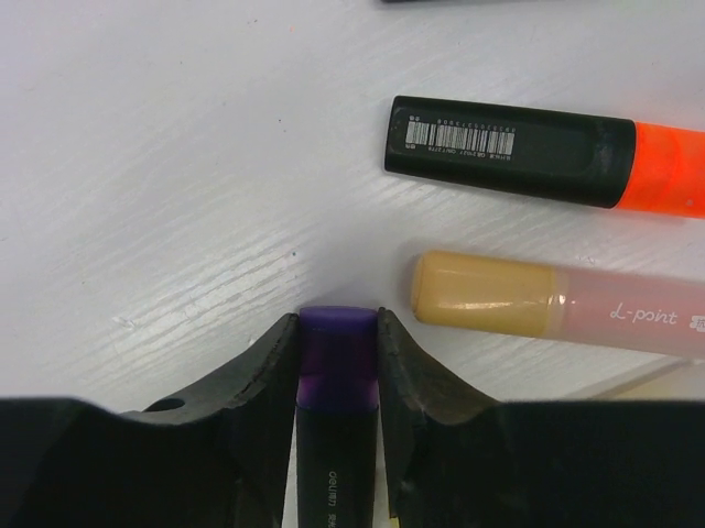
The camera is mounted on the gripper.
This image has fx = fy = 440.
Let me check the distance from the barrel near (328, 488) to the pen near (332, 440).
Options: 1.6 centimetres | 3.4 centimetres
1.6 centimetres
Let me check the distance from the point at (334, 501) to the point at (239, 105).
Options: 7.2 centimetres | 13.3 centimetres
13.3 centimetres
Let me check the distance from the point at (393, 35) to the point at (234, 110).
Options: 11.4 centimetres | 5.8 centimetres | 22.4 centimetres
5.8 centimetres
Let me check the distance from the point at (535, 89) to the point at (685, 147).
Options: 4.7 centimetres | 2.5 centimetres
4.7 centimetres
